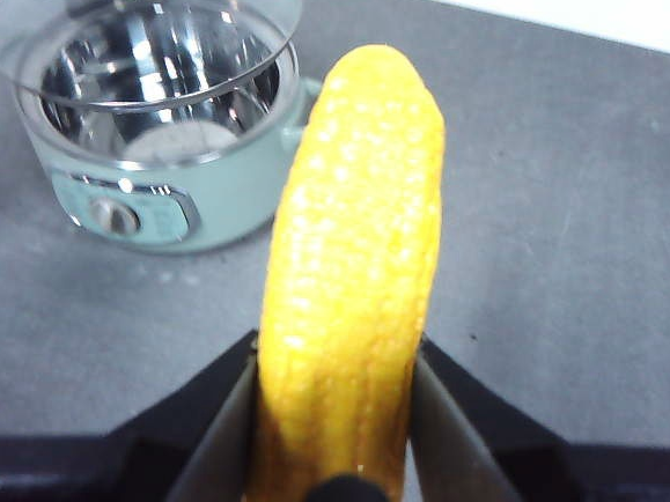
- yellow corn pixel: [353, 267]
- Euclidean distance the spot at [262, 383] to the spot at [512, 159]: 57cm
